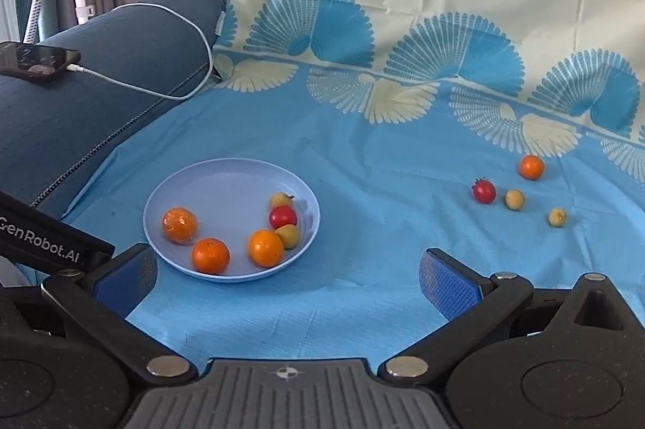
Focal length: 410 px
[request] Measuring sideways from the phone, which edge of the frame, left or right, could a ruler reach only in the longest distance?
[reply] right
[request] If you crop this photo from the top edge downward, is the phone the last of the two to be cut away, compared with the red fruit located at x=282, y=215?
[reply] no
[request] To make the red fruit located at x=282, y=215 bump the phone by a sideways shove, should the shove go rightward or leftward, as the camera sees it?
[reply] leftward
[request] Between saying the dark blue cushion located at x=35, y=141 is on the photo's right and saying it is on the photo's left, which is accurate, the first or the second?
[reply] the second
